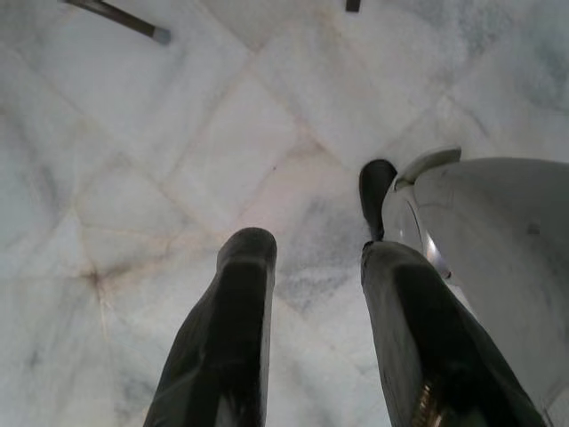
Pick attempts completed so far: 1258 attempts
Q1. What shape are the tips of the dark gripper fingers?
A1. The tips of the fingers are rounded.

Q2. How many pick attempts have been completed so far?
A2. 1258 attempts

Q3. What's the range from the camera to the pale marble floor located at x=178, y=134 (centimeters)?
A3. 65.1 cm

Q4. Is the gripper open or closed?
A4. The gripper is open, with a gap between its fingers.

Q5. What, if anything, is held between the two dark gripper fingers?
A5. Nothing

